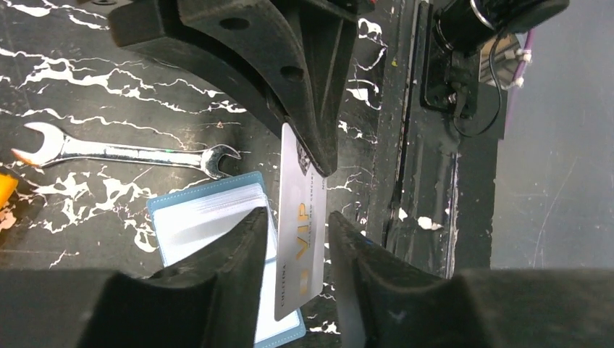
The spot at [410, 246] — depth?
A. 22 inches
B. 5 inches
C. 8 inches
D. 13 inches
D
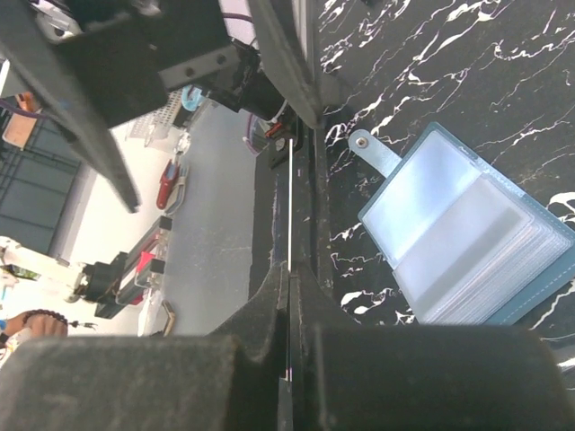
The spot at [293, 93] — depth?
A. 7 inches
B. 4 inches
A
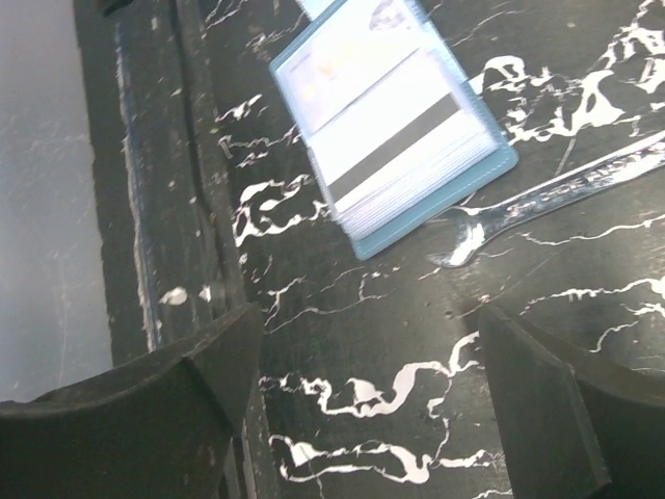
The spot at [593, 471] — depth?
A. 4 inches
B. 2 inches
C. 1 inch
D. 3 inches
D
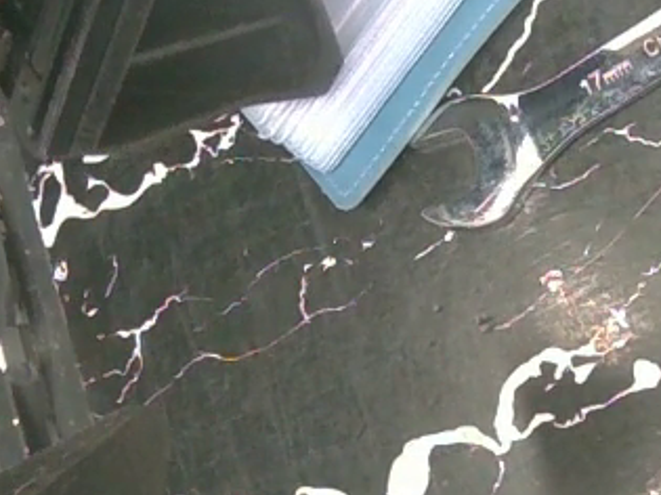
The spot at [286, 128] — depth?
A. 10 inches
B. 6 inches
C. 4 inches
A
